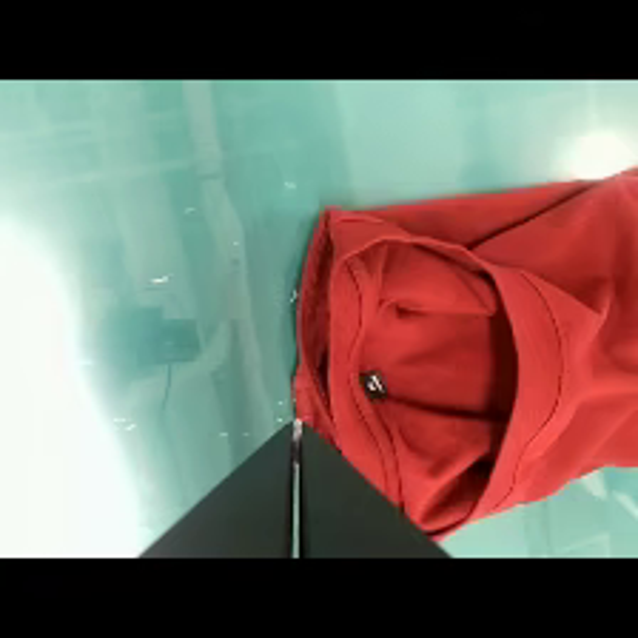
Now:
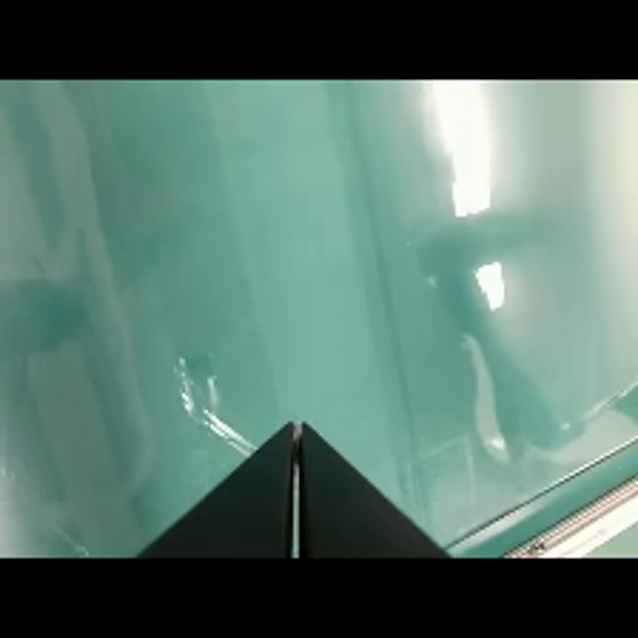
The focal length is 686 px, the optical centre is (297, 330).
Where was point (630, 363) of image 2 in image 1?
out of view
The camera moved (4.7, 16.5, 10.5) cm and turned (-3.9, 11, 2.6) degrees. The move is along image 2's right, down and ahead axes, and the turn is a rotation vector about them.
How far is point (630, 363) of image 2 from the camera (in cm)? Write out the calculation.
Same point in image 1: out of view, so can't triangulate
Depth by eye ≈ 50.2 cm
